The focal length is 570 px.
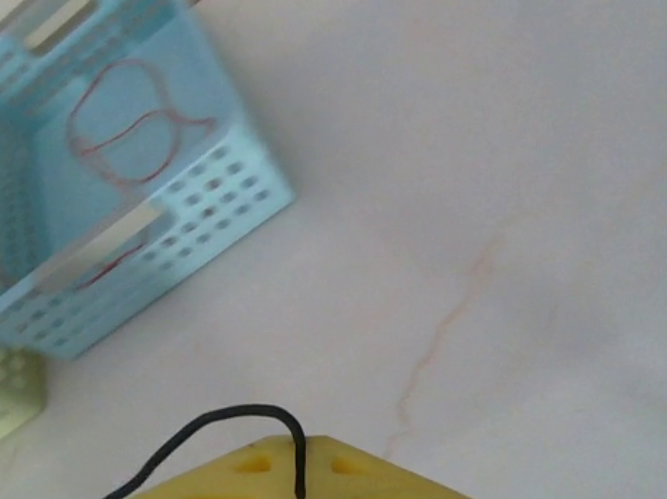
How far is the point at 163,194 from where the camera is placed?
28.7cm

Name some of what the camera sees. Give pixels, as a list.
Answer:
- black cable (227, 415)

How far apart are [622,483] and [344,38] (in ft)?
1.034

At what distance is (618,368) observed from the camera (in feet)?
0.775

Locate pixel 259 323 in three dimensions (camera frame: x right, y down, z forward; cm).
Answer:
(-4.2, 4.2, 32.1)

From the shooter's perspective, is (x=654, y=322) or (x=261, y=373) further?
(x=261, y=373)

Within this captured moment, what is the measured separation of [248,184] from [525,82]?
0.528ft

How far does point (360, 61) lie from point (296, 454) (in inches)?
13.35

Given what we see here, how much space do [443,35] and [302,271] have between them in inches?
6.80

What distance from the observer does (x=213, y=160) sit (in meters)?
0.289

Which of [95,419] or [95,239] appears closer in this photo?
[95,239]

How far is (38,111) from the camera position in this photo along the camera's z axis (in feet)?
1.670

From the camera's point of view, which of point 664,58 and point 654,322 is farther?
point 664,58

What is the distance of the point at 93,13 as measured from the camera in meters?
0.476

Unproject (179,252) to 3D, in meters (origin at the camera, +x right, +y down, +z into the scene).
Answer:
(-0.091, 0.002, 0.332)

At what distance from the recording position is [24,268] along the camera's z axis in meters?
0.392

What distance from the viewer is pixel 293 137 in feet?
1.240

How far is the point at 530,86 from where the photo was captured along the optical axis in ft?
1.041
